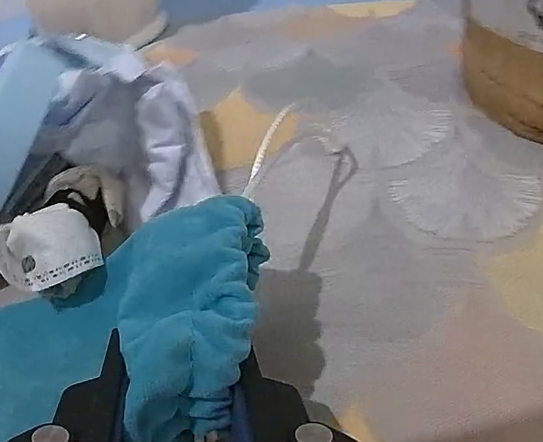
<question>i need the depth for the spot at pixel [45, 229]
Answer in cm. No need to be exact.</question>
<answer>13 cm, roughly.</answer>
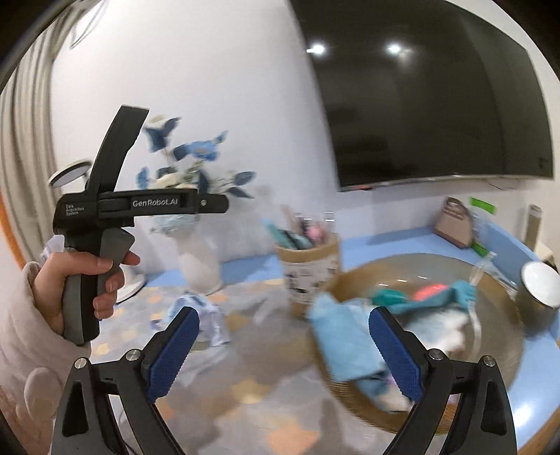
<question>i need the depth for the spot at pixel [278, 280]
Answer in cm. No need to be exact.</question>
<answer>47 cm, roughly.</answer>
